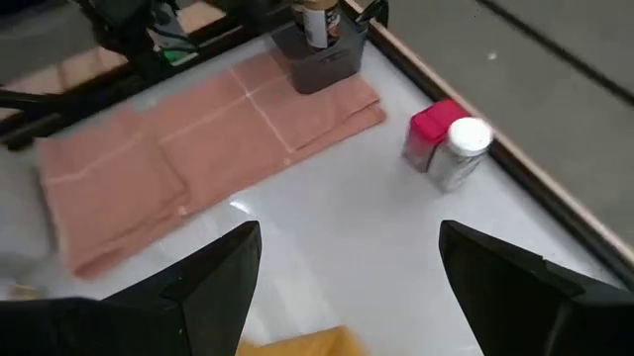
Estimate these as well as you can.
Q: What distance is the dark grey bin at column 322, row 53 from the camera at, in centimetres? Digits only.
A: 49.0
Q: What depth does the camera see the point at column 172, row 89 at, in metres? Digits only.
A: 0.584
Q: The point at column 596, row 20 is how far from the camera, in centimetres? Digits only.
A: 178.2
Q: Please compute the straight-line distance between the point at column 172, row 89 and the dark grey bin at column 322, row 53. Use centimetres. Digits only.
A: 29.0
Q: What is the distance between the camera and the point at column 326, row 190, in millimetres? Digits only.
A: 463
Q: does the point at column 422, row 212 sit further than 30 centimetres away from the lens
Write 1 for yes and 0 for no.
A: 1
